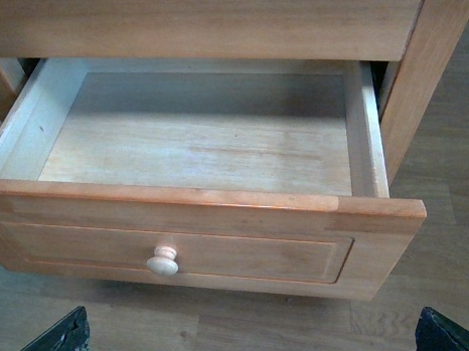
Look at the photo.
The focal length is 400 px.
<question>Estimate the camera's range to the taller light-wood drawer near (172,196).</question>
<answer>27.3 cm</answer>
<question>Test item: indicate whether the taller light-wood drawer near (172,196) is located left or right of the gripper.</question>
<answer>left</answer>
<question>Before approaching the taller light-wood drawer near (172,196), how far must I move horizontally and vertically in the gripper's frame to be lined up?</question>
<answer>left by 3.5 cm, down by 4.9 cm</answer>
